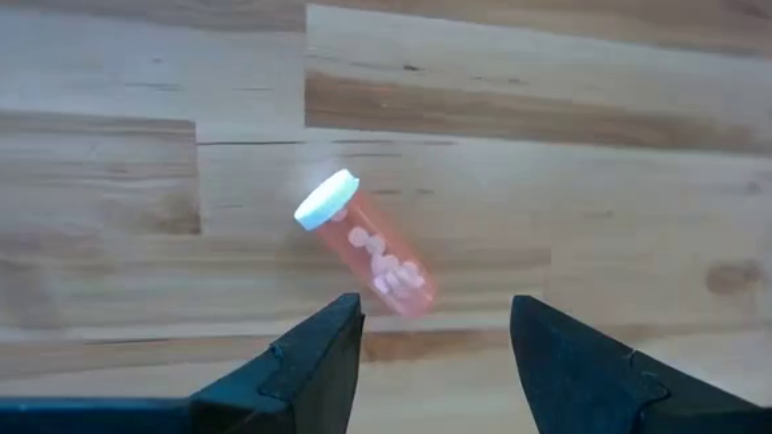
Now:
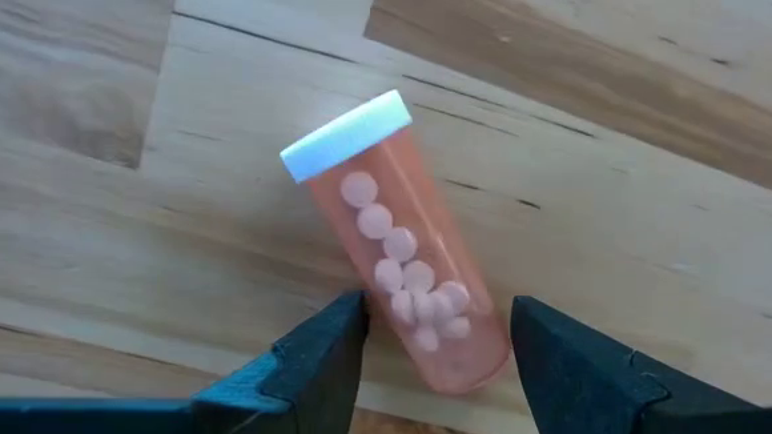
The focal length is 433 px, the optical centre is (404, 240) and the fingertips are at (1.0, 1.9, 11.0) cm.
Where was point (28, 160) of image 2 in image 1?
[140, 245]
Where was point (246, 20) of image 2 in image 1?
[238, 137]
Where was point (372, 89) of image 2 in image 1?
[319, 154]
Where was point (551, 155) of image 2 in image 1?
[431, 161]
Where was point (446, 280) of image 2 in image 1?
[404, 261]
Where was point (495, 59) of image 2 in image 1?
[383, 117]
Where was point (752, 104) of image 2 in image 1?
[541, 98]
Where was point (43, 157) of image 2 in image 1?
[147, 242]
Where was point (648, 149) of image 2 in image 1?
[487, 141]
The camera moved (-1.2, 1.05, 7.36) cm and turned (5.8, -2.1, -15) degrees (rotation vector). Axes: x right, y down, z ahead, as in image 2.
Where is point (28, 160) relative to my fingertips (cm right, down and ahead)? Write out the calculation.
Same point in image 1: (140, 245)
Lens distortion: small
Without the rotation = (140, 245) rotated by (-5.8, 2.1, 15) degrees = (163, 223)
Parallax in x = 163 - 28 = 135 px
Pixels from centre = 163 - 404 = -241 px
Depth = (focal length * move right - pixels from centre * move ahead) / parallax = (433 * (-1.2) - (-241) * 7.36) / 135 = (-519.6 - (-1773.76)) / 135 = 1254.16 / 135 = 9.3 cm
Right of the camera ~ -8.2 cm
Down from the camera ~ -1.7 cm
From the fingertips = (right, down, depth) - fingertips = (-8.2, -1.7, 9.3) - (1.0, 1.9, 11.0) = (-9.2, -3.6, -1.7) cm
Would the fingertips close on that exact spot? no
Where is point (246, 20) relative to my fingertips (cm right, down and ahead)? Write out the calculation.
Same point in image 1: (238, 137)
Lens distortion: small
Without the rotation = (238, 137) rotated by (-5.8, 2.1, 15) degrees = (285, 147)
Parallax in y = 147 - 20 = 127 px
Pixels from centre = 147 - 240 = -93 px
Depth = (focal length * move down - pixels from centre * move ahead) / parallax = (433 * 1.05 - (-93) * 7.36) / 127 = (454.65 - (-684.48)) / 127 = 1139.13 / 127 = 9.0 cm
Right of the camera = (x - centre x) * depth / focal length = (246 - 404) * 9.0 / 433 = -3.3 cm
Down from the camera = (y - centre y) * depth / focal length = (20 - 240) * 9.0 / 433 = -4.6 cm
From the fingertips = (right, down, depth) - fingertips = (-3.3, -4.6, 9.0) - (1.0, 1.9, 11.0) = (-4.3, -6.5, -2.0) cm
Would the fingertips close on that exact spot? no
